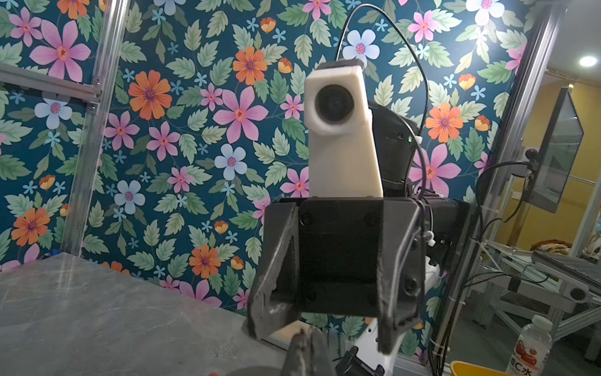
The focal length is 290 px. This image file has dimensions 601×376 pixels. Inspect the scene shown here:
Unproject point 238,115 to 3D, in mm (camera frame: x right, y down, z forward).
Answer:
(-159, -175, 754)

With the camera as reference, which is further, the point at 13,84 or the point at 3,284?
the point at 3,284

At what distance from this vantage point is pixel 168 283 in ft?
2.729

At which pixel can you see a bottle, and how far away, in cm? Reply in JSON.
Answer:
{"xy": [530, 348], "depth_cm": 71.2}

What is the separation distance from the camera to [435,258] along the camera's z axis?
48.4cm

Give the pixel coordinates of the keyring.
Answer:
[248, 375]

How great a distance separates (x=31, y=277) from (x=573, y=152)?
1264 millimetres

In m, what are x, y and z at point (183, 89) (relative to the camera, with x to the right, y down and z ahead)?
(-0.304, -0.239, 0.764)

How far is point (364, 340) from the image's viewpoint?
1.511ft

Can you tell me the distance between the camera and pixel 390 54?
68.5 cm

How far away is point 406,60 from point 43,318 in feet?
2.954

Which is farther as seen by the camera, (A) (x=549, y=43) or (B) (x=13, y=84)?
(A) (x=549, y=43)

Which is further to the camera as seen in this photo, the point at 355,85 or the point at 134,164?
the point at 134,164

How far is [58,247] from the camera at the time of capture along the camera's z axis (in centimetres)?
80.8

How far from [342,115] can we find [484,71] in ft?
2.232

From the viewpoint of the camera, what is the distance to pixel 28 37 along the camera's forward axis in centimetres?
59.0

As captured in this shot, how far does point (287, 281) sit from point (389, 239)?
0.064m

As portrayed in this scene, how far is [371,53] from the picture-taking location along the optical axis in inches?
27.17

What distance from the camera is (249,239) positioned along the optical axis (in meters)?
0.795
